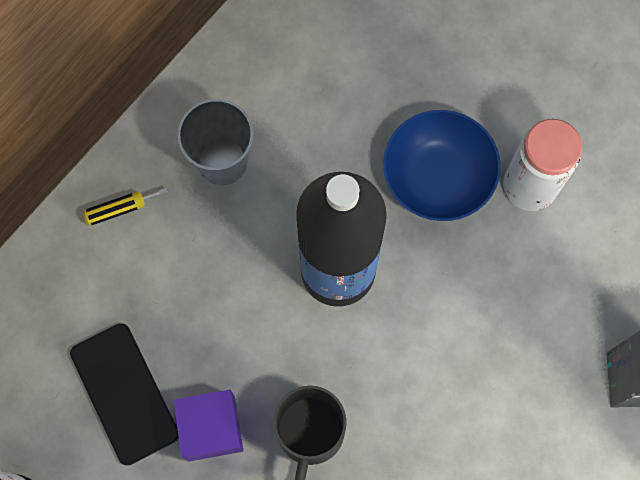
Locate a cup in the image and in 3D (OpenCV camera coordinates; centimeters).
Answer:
(216,140), at (-12.5, -12.0, 135.5)

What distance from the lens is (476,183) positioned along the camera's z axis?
1333mm

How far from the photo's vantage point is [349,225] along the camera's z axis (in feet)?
3.44

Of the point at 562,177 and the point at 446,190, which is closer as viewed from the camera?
the point at 562,177

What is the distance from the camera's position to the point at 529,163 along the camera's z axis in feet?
3.97

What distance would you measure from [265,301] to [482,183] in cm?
29.1

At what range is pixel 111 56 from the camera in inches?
56.83

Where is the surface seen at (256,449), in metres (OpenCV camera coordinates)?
(-0.072, 0.236, 1.265)

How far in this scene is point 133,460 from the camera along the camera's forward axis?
1254mm

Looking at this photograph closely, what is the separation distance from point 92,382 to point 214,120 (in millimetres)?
332

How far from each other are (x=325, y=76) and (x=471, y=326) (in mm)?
355

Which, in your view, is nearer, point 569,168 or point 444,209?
point 569,168

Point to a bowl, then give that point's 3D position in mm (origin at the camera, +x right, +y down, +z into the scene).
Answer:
(441,165), at (146, -89, 1347)

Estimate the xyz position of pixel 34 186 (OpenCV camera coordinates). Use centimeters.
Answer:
(-38.3, -7.2, 150.8)

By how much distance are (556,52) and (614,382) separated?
1.361 ft

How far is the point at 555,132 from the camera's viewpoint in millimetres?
1206

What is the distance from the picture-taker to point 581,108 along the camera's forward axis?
53.92 inches

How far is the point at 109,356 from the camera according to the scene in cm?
128.4
